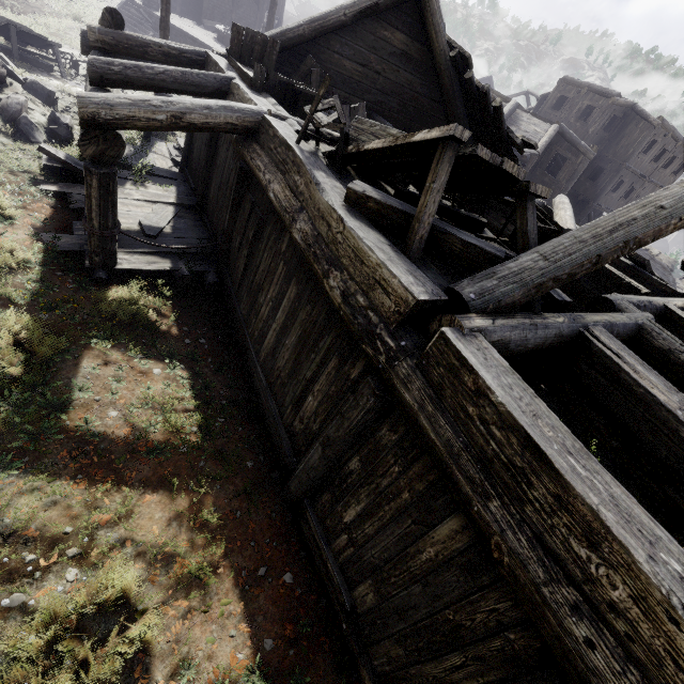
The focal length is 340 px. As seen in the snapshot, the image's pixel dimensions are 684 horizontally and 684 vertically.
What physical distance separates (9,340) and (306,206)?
164 inches

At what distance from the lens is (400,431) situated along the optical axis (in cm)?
306

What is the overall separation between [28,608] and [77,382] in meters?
2.56

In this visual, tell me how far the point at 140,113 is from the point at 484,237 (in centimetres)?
496

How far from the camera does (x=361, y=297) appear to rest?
3.42 meters

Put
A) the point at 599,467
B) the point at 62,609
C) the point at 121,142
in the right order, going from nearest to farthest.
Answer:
1. the point at 599,467
2. the point at 62,609
3. the point at 121,142

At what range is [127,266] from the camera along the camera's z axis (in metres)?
6.34

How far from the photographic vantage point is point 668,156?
25.6 meters

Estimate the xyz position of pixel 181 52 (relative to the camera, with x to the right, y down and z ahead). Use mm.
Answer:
(-3628, -6521, 7715)

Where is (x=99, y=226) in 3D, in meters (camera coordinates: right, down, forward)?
(-3.91, -1.87, 5.52)

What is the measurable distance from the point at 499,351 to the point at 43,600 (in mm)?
4459

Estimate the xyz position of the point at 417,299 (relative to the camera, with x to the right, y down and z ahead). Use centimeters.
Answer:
(63, -35, 287)

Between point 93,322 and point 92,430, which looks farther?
point 93,322

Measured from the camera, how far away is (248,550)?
4.00 metres

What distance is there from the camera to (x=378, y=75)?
10.0 meters

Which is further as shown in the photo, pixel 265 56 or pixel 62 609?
pixel 265 56

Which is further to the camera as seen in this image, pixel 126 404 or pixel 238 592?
pixel 126 404

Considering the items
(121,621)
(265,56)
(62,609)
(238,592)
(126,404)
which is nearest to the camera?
(62,609)

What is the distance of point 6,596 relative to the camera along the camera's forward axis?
294cm

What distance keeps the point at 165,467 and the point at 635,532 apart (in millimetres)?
4527

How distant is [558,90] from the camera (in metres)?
25.1

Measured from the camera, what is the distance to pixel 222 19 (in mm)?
34406

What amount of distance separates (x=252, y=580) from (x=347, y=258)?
3.70 meters
